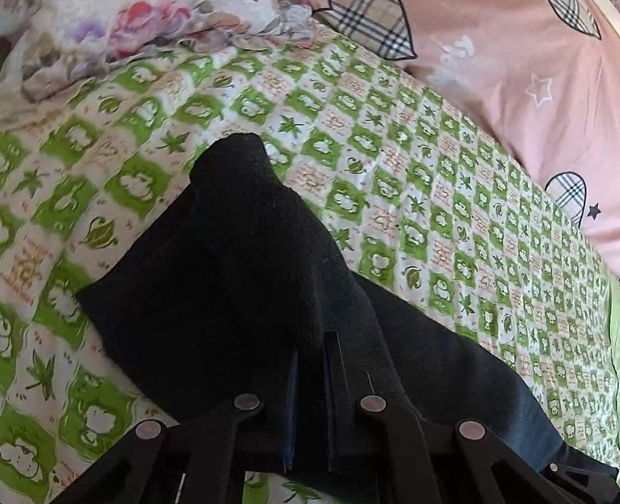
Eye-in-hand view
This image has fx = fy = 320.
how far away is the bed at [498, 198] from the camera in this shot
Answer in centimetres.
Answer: Depth: 44.0 centimetres.
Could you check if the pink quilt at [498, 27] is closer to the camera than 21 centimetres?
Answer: No.
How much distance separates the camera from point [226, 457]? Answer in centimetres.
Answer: I'd say 5.7 centimetres.
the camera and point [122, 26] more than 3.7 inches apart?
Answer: Yes.
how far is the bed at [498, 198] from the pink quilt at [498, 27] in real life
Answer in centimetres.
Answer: Straight line: 28.3 centimetres.
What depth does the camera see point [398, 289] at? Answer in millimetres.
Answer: 271 millimetres, roughly.
